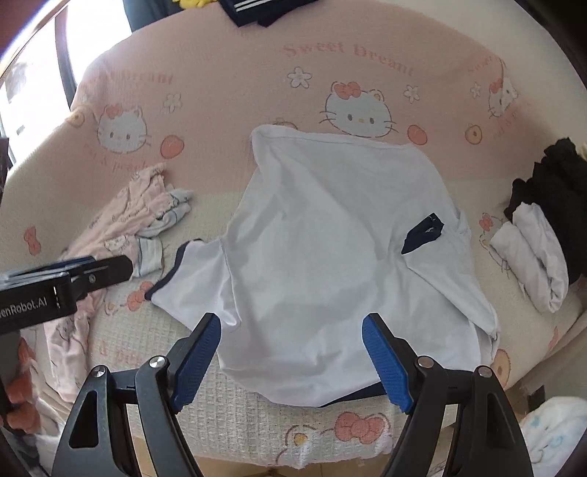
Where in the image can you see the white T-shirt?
(330, 257)

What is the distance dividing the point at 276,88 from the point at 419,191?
36.6cm

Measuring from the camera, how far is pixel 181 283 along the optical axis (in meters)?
0.254

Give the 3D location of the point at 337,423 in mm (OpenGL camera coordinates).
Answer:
(43, -165, -166)

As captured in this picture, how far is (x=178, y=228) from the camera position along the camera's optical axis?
0.325 meters

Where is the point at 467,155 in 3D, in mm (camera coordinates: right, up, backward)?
(521, 285, -471)

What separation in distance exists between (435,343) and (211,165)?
1.621 feet

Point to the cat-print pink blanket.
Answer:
(228,84)

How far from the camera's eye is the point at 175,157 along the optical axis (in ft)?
1.411

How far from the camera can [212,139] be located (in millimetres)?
429

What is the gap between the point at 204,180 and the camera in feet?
1.320

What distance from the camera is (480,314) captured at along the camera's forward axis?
0.195m

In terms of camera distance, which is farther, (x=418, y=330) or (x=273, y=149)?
(x=273, y=149)

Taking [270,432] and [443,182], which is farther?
[443,182]

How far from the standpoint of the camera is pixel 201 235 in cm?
31.5

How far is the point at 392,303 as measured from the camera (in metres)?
0.234

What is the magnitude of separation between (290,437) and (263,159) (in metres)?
0.417

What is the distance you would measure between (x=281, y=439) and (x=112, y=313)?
0.265 meters

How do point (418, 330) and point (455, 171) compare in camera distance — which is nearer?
point (418, 330)
